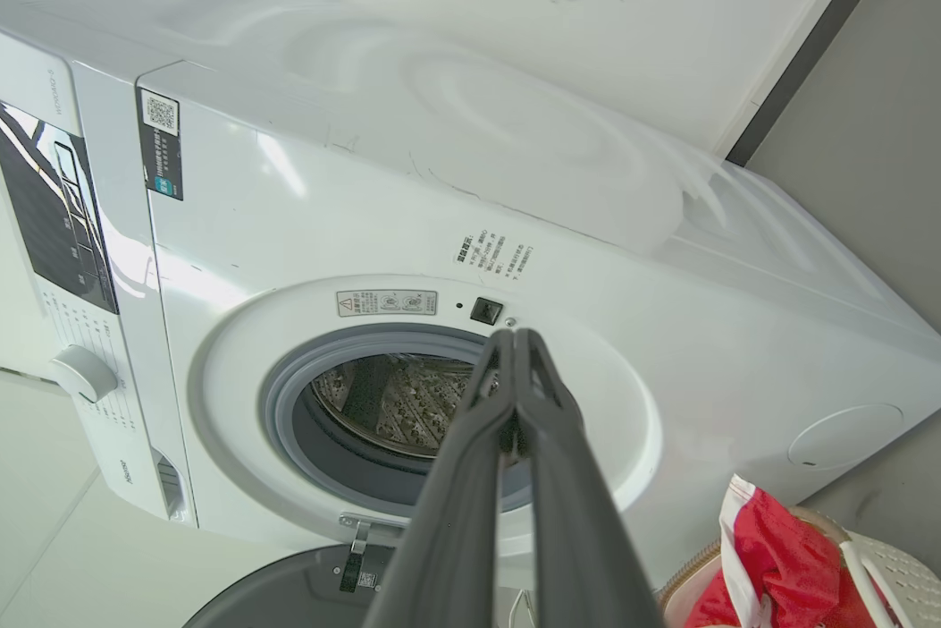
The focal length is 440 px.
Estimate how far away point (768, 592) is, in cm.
43.8
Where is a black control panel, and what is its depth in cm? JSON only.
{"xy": [38, 206], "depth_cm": 29.5}
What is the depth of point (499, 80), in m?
0.59
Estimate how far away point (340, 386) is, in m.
0.66
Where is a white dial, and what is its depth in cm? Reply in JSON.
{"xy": [83, 370], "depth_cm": 38.9}
